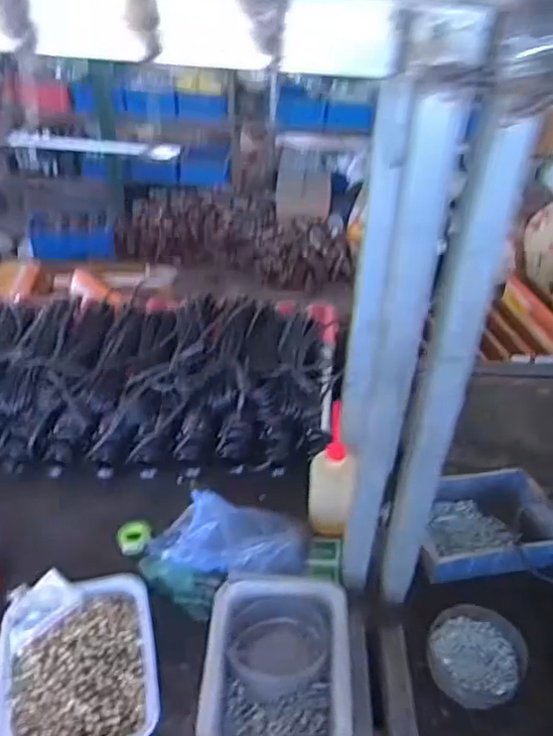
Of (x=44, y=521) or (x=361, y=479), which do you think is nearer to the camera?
(x=361, y=479)

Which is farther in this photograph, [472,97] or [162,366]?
[162,366]

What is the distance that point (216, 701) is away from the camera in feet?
2.60

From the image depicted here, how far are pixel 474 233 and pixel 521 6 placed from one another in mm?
179

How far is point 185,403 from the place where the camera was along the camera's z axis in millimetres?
1221

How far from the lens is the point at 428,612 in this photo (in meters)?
0.92

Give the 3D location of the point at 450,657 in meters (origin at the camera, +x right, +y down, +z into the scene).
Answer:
(0.253, 0.423, 0.856)

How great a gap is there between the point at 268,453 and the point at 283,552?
9.36 inches

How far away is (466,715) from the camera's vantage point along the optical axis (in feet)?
2.63

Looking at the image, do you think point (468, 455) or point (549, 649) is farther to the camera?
point (468, 455)

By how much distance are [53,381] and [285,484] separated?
0.48 m

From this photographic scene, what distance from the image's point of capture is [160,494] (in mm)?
1125

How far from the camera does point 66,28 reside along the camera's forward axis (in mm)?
537

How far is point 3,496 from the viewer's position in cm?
112.9

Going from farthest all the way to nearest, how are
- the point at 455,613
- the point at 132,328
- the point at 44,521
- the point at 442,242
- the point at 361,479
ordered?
the point at 132,328 > the point at 44,521 > the point at 455,613 > the point at 361,479 > the point at 442,242

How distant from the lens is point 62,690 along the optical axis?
78.2 centimetres

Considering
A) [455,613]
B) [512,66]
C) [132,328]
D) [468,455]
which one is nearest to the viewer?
[512,66]

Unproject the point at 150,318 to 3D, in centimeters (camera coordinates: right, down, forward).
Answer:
(-28.3, -10.7, 144.0)

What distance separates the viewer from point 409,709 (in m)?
0.81

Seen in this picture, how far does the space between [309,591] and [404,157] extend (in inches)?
24.20

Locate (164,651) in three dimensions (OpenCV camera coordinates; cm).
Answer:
(-16.9, 42.8, 91.6)

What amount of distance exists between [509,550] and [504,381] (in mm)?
709

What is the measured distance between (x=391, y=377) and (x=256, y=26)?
0.37m
